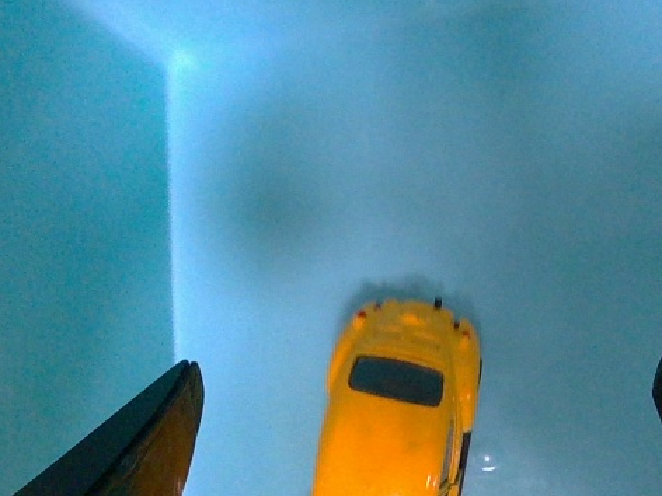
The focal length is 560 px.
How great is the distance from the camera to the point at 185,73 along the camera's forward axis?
0.724 ft

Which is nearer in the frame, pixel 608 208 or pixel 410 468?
pixel 410 468

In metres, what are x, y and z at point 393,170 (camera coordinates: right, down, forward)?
(0.022, -0.027, 0.192)

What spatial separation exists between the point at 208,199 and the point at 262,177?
0.02 meters

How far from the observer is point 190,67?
220mm

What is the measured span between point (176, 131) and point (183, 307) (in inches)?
2.69

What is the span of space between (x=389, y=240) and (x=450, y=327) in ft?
0.12

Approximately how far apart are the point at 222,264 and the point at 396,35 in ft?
0.34

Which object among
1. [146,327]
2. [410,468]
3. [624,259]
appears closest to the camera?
[410,468]

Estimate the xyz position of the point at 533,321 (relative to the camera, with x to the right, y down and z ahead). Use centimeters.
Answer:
(6.5, 2.4, 17.5)

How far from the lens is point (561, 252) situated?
6.85 inches

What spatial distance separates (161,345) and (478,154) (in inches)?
5.21

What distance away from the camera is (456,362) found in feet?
0.53

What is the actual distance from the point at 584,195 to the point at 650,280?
0.03m

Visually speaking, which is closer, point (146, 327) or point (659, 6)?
point (659, 6)

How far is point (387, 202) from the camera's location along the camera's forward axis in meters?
0.19

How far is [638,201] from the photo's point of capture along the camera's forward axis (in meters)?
0.17

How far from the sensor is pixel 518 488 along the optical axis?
175 millimetres

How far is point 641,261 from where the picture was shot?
16.7 centimetres

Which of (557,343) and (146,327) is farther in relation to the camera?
(146,327)

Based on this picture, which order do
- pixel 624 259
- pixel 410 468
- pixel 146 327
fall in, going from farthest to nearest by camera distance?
pixel 146 327, pixel 624 259, pixel 410 468

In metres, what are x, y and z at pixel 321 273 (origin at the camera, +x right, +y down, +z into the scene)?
(-0.003, 0.009, 0.197)

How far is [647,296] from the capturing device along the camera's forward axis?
16.6 centimetres
